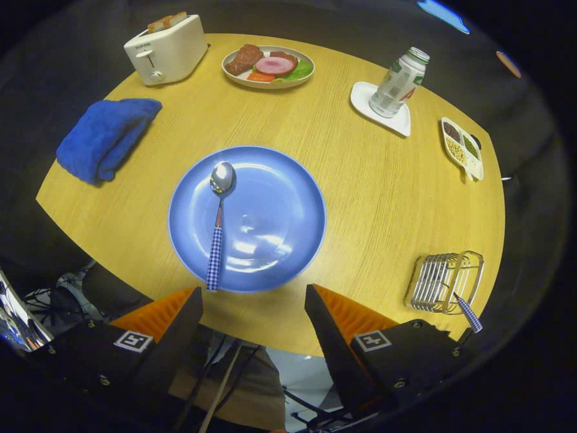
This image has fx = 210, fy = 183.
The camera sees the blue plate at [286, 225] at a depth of 28.4 centimeters.
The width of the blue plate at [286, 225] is 21.1 centimeters.
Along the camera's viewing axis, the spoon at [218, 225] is 27.9 centimeters out.
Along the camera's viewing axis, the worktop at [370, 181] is 30.5 centimeters out.
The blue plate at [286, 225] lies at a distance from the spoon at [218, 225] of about 9.1 centimeters.
